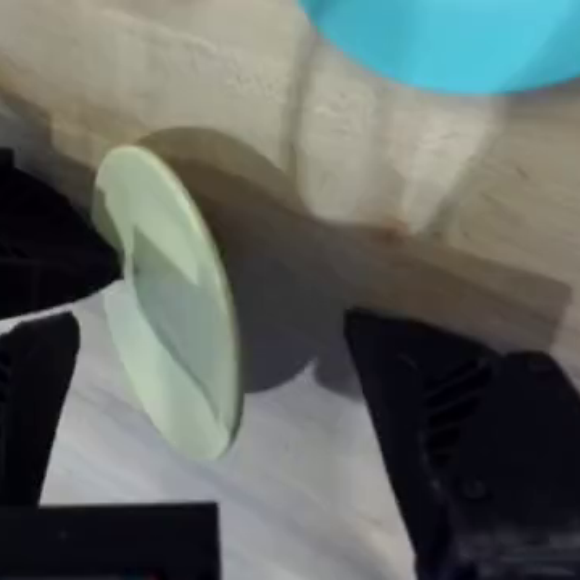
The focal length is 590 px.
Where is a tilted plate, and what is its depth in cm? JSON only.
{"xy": [168, 306], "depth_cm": 20.8}
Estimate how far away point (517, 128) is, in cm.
15.3
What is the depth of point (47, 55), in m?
0.226
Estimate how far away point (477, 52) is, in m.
0.144
